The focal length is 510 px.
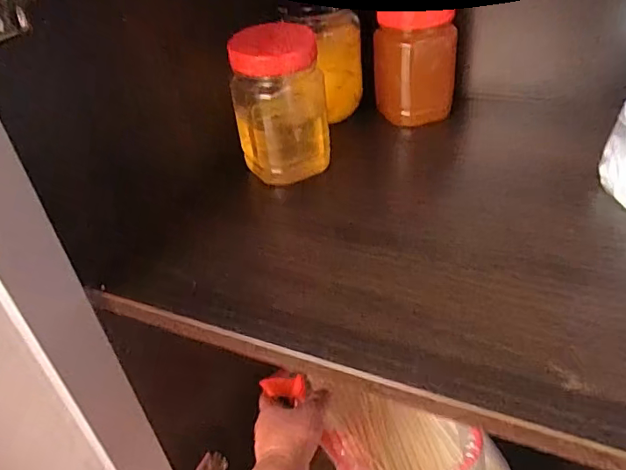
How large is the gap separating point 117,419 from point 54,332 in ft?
0.339

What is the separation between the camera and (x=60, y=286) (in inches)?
12.76

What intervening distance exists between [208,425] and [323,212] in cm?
26.7

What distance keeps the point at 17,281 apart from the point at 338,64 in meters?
0.339

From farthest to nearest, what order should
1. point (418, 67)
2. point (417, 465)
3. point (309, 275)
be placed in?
point (417, 465)
point (418, 67)
point (309, 275)

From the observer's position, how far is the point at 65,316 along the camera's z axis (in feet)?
1.082

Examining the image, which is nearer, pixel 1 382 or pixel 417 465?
pixel 1 382

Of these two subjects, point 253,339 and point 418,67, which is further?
point 418,67

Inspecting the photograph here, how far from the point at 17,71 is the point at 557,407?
0.336m

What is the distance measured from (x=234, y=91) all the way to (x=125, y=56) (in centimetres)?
8.9

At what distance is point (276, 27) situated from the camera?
16.08 inches

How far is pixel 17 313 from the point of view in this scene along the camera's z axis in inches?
11.79

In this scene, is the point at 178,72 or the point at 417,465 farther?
the point at 417,465

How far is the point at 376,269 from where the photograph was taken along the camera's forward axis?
340 mm

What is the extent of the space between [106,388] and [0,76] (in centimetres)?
22.2

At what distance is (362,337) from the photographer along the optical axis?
0.296 meters

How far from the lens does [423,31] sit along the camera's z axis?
0.470 metres

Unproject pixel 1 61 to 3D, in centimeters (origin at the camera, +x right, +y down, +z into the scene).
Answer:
(-16.8, -9.3, 27.4)

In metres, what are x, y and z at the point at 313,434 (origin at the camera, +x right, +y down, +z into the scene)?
(0.000, 0.174, 0.445)

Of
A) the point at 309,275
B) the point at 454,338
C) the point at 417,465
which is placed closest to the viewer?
the point at 454,338

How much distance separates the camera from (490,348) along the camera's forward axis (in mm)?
278

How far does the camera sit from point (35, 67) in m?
0.298

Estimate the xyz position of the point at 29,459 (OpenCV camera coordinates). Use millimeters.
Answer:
(-245, 194, 440)
